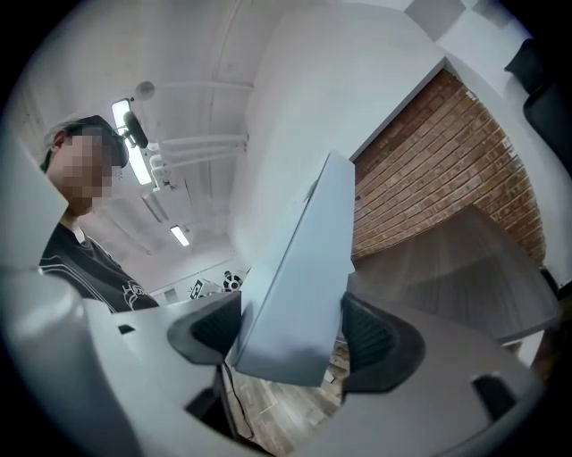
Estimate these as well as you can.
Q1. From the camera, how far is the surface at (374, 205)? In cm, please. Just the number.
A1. 90.8

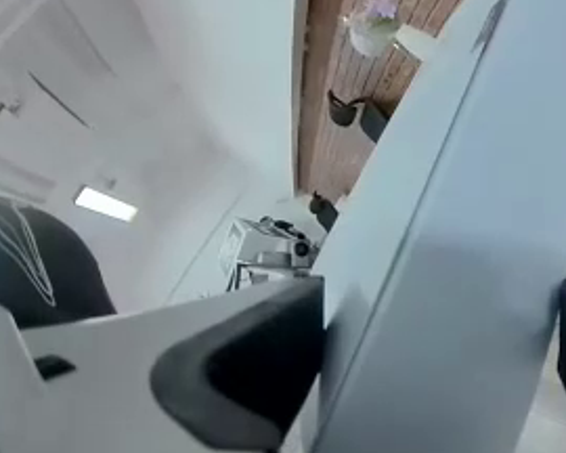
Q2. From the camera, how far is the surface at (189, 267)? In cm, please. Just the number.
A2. 488.0

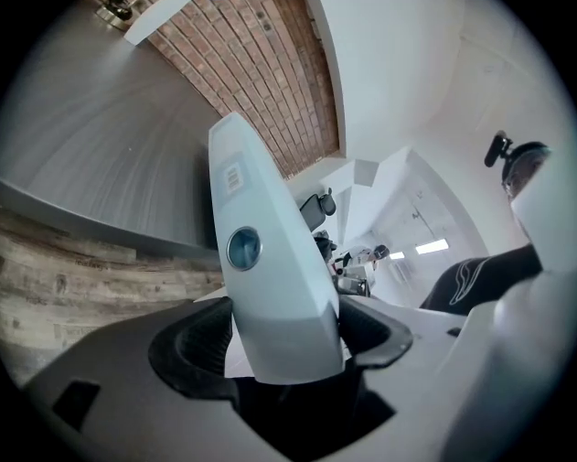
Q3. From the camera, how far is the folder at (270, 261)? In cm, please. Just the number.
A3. 10.3

